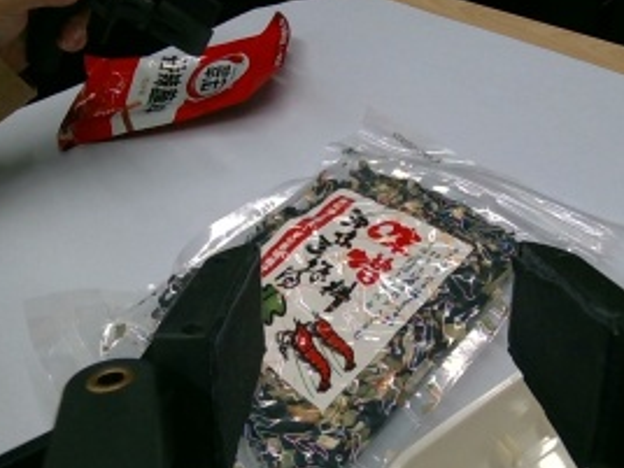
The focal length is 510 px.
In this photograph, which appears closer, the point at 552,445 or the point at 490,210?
the point at 552,445

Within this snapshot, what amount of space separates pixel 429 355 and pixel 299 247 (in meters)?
0.099

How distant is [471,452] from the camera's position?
7.15 inches

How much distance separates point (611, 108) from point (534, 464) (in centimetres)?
27.4

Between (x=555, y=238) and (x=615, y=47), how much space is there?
28.5 cm

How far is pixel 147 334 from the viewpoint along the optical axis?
0.278 metres

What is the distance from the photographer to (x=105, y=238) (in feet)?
1.188

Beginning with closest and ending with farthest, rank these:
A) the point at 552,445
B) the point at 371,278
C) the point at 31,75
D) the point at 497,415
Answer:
1. the point at 497,415
2. the point at 552,445
3. the point at 371,278
4. the point at 31,75

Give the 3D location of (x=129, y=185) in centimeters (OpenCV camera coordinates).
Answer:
(-14.2, -3.8, 40.4)

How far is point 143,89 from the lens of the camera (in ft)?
1.627

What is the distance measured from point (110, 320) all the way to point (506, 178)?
0.829 ft

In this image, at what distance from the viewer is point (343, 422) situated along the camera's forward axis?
8.52 inches

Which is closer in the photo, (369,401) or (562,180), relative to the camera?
(369,401)

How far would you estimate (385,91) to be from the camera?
0.429 meters

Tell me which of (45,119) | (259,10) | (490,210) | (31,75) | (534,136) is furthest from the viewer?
(259,10)

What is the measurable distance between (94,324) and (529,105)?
1.086 ft

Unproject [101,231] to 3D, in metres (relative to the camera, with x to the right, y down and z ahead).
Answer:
(-0.149, -0.001, 0.369)

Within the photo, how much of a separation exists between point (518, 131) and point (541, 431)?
8.90 inches

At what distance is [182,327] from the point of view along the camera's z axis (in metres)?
0.072

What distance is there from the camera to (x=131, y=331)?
0.914ft

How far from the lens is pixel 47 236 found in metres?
0.378

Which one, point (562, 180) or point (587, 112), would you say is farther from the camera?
point (587, 112)

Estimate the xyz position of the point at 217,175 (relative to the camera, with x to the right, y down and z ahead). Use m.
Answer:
(-0.071, -0.044, 0.390)
